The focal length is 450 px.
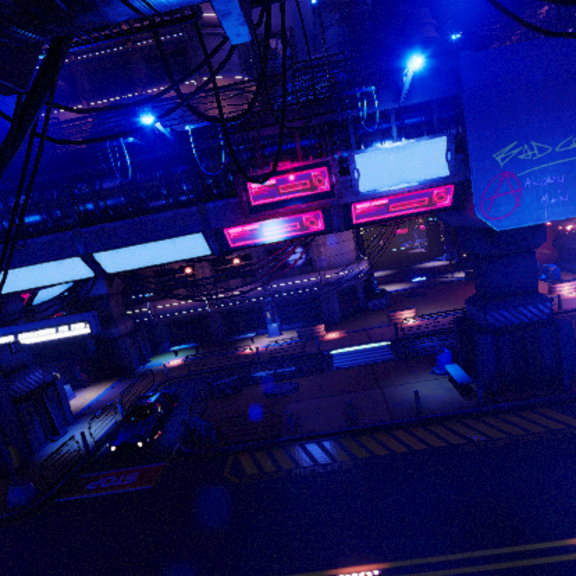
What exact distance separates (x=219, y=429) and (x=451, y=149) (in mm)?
14691

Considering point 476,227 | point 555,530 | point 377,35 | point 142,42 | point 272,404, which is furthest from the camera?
point 142,42

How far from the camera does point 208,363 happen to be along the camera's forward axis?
3346cm

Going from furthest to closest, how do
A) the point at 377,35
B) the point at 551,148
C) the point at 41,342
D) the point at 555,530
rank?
the point at 377,35, the point at 41,342, the point at 551,148, the point at 555,530

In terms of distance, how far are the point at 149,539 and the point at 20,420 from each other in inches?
473

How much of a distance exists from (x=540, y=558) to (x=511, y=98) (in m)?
14.3

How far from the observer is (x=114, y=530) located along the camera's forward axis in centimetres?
1528

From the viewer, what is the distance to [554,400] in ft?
59.1

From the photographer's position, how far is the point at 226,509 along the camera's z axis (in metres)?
15.2

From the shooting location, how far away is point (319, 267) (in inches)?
1482

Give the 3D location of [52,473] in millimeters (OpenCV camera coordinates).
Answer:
(-10820, 8621, 20252)

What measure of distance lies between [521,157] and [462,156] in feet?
6.51

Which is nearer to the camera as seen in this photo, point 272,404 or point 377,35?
point 272,404

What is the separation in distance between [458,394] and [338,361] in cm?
978

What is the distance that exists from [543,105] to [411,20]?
2127 cm

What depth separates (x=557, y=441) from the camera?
1528 centimetres

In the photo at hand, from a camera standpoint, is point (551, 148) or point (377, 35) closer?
point (551, 148)

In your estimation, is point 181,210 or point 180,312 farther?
point 180,312

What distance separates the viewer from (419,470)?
49.9ft

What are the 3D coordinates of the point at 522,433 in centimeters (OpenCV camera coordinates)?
(885, 554, 1624)

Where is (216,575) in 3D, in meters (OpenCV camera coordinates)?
(-2.03, 8.21, 12.22)

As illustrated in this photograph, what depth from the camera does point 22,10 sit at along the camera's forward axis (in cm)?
241

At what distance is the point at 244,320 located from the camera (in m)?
39.4
